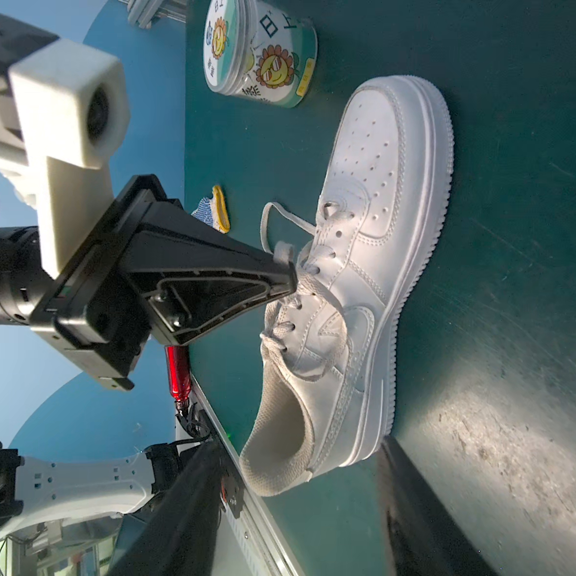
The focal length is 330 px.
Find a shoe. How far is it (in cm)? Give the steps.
Position in the image: (323, 423)
Endpoints: (284, 491), (388, 77)
Apparent size = sqrt((388 - 284)^2 + (491 - 77)^2) = 427 px
Physical size: about 25.9 cm
Distance from the camera = focal length * physical size / apparent size = 330 * 25.9 / 427 = 20.0 cm
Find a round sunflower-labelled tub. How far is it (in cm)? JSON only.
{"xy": [261, 45], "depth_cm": 28.4}
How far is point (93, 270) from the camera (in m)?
0.137
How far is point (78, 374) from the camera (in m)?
0.738
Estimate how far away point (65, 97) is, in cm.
9.7
